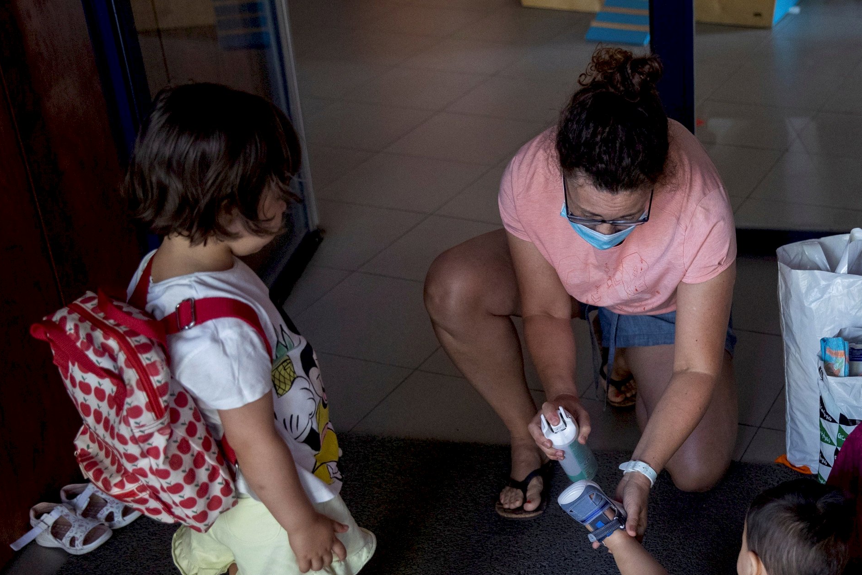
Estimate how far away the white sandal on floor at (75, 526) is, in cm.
209.4
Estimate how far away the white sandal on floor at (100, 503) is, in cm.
214.6
